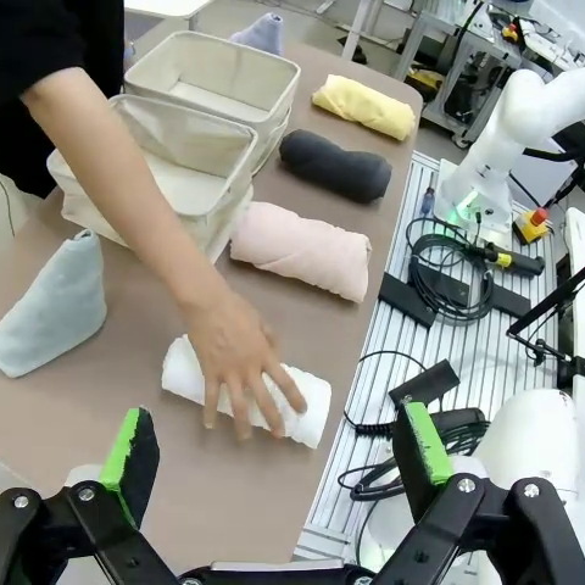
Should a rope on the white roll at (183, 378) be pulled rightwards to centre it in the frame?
Yes
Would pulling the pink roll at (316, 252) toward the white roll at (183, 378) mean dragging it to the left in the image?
Yes
